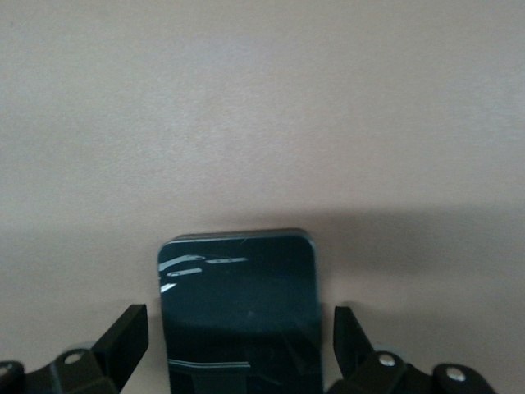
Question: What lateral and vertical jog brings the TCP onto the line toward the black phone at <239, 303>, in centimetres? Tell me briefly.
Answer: Just 0.1 cm to the left and 1.6 cm up.

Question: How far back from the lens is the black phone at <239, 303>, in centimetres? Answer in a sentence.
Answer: The depth is 14.1 cm.

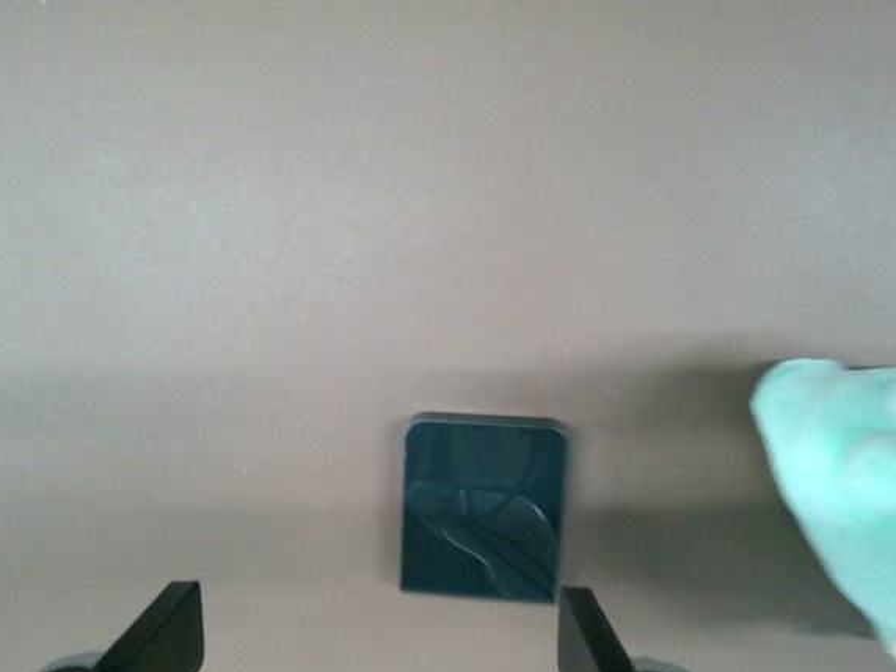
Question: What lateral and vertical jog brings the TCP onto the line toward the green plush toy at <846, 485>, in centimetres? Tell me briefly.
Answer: Just 14.2 cm to the right and 2.4 cm up.

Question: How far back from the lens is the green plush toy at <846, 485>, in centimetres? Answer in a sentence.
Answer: The depth is 18.7 cm.

